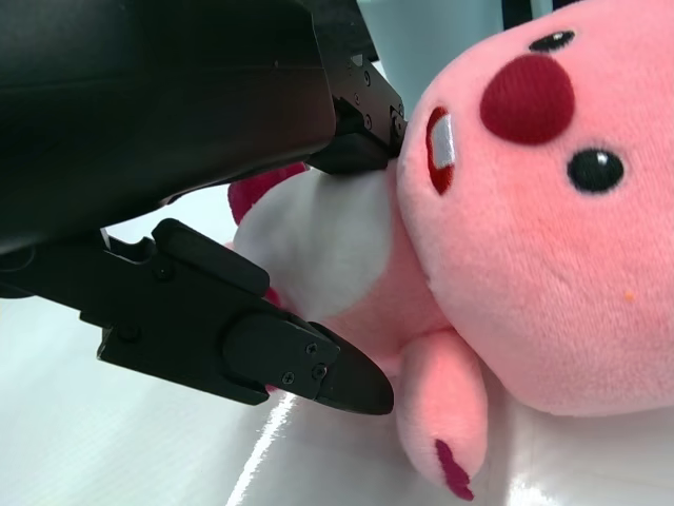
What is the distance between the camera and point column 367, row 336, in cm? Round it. 13 centimeters.
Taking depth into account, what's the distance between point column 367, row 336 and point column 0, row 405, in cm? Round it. 22 centimeters.
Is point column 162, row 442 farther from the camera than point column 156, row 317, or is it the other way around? Point column 162, row 442.
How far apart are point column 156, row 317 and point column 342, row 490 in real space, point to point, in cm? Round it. 8 centimeters.
